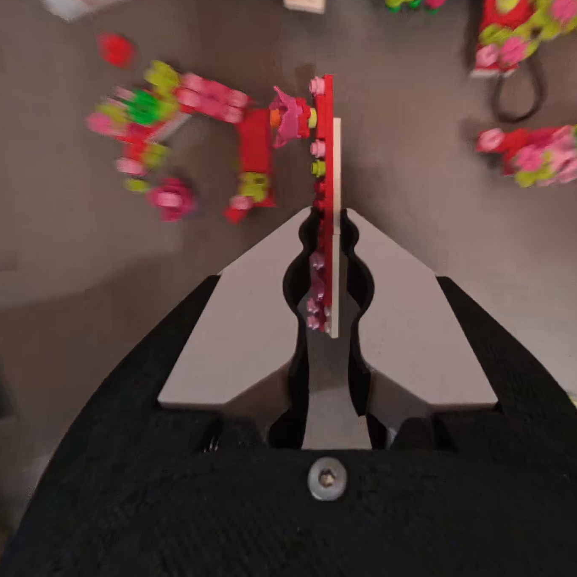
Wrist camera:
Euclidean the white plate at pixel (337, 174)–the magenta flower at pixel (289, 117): 3.0 centimetres
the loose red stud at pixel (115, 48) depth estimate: 18.1 centimetres
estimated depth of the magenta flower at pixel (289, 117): 12.1 centimetres
